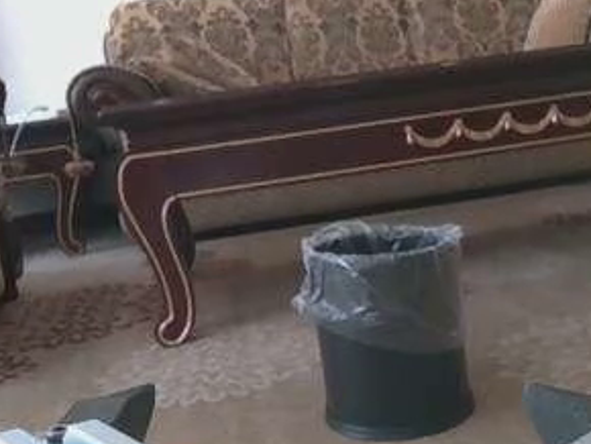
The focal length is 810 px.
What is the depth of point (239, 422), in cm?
125.0
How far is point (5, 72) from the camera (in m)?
3.565
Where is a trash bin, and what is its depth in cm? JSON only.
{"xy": [382, 286], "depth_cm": 107.9}
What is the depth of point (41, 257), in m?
2.965
